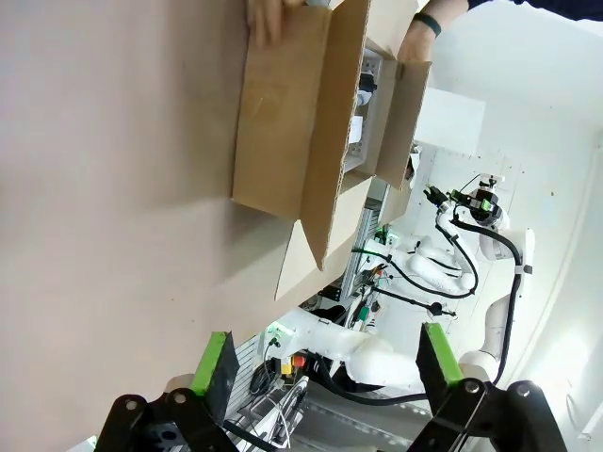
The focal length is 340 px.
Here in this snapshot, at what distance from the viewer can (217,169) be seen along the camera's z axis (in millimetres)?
402

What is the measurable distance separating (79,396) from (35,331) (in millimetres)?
109

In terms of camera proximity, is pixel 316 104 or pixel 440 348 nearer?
pixel 440 348

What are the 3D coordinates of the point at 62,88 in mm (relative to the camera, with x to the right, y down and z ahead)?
(-179, -107, 196)

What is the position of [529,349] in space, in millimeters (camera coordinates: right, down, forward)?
(2417, 1254, 2892)

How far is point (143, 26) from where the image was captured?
0.237 metres

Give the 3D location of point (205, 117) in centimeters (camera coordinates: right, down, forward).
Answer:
(-10.5, -12.6, 35.4)

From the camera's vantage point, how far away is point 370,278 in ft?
7.791

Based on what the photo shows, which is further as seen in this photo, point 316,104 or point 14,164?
point 316,104

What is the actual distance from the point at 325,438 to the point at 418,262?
240.9 centimetres

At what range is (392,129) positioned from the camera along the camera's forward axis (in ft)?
2.021

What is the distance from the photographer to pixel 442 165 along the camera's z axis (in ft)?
10.228

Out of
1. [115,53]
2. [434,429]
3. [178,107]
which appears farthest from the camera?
[178,107]

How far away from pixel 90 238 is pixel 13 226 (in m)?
0.080

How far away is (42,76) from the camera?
0.177 metres

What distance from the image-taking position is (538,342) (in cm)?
283.1

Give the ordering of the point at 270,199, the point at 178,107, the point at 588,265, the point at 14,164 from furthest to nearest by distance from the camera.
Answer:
the point at 588,265 → the point at 270,199 → the point at 178,107 → the point at 14,164

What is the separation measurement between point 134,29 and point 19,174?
0.151 meters

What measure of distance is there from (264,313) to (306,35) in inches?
20.13

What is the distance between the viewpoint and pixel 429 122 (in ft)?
6.796

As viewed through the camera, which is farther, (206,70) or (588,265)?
(588,265)

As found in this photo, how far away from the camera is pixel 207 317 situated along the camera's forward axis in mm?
484

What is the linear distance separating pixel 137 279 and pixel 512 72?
286.6cm
